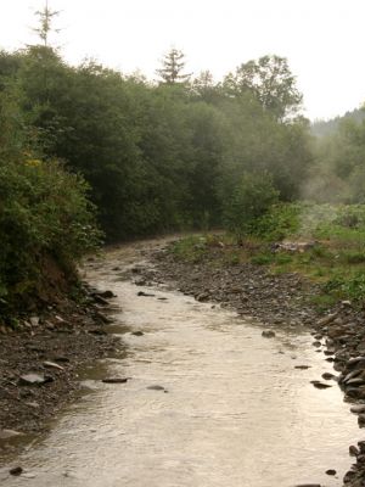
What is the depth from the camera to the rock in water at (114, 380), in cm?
845.3
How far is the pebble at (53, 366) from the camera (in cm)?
860.2
